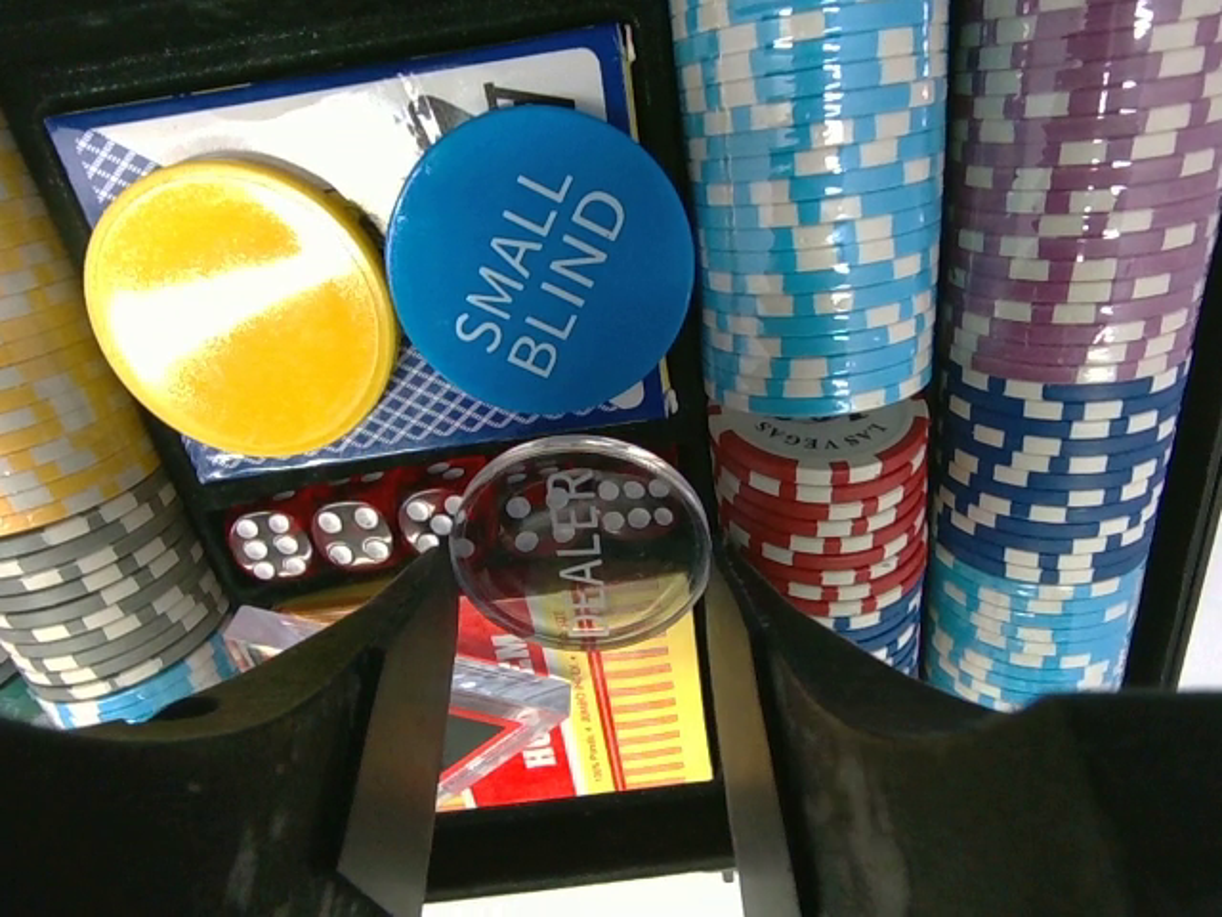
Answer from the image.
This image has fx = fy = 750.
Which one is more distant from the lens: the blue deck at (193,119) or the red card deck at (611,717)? red card deck
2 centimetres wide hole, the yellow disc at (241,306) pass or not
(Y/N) N
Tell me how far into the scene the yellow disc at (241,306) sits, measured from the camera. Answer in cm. 12.2
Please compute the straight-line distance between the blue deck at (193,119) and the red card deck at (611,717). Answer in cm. 14.0
